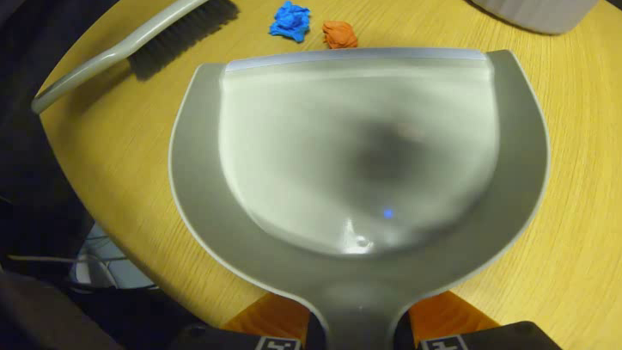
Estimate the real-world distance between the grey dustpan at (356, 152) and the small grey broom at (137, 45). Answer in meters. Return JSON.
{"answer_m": 0.230}
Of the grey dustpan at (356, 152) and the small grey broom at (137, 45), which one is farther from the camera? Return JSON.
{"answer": "small grey broom"}
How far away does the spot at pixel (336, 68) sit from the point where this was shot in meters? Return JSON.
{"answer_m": 0.161}
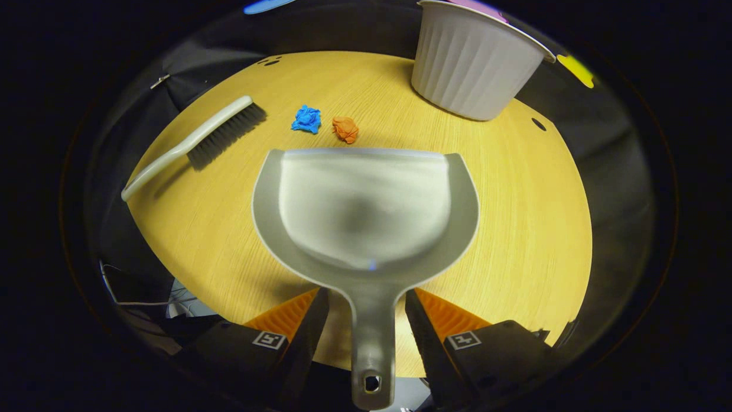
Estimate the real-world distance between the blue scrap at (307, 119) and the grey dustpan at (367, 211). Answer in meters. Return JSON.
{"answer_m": 0.152}
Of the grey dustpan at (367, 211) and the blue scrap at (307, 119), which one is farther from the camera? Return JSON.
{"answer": "blue scrap"}
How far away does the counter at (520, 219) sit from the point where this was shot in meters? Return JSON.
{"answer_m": 0.190}
